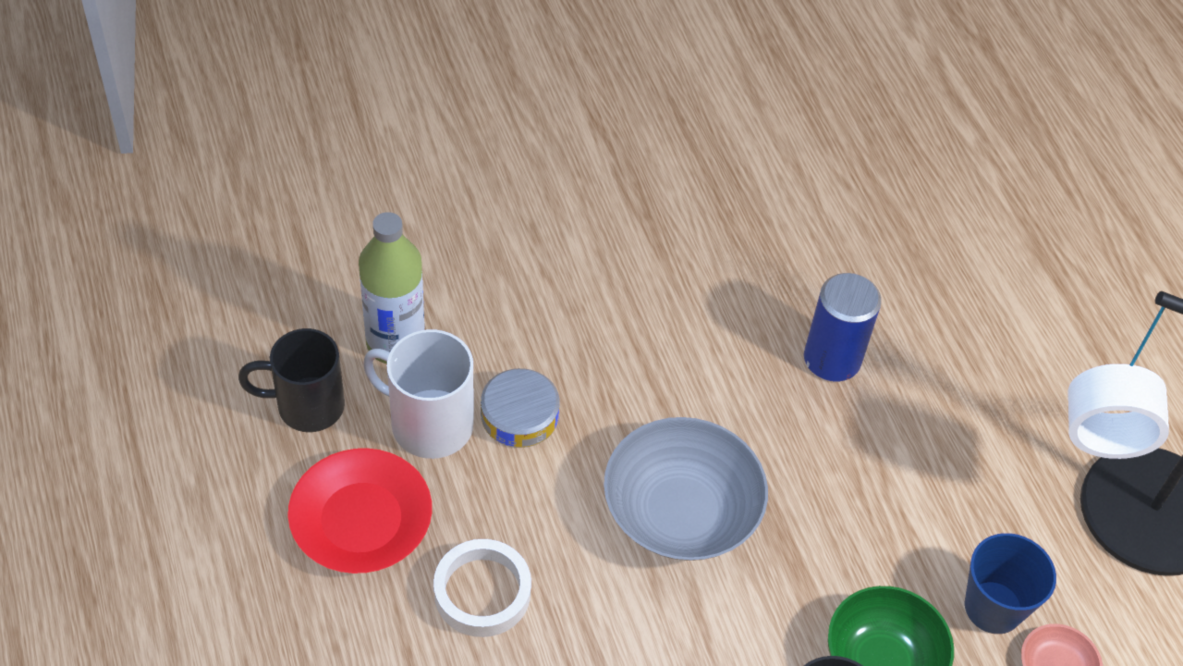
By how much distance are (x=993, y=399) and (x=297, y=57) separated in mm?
958

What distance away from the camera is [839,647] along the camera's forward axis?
1.678 meters

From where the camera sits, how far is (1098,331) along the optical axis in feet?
6.379

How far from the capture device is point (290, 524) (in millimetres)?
1717

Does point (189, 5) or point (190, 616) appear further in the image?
point (189, 5)

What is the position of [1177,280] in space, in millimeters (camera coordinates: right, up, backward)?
(696, 62, -1995)

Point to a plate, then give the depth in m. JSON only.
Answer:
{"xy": [359, 511], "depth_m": 1.749}

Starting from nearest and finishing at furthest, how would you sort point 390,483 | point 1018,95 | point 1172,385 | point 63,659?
point 63,659, point 390,483, point 1172,385, point 1018,95

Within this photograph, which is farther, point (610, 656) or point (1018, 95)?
point (1018, 95)

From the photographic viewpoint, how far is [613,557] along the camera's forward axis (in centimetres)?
173.8

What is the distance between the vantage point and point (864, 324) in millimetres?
1793

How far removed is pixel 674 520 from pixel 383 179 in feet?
1.867

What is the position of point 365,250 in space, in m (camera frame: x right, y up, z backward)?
(-0.236, 0.086, -1.752)

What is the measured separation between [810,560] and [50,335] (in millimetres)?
867

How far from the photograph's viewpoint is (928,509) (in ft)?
5.882

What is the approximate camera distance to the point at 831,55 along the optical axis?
218.4 cm

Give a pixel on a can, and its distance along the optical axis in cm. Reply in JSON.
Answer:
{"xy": [519, 408], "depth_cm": 179.7}

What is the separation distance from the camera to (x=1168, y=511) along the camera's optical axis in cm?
179.1

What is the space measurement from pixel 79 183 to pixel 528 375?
0.605m
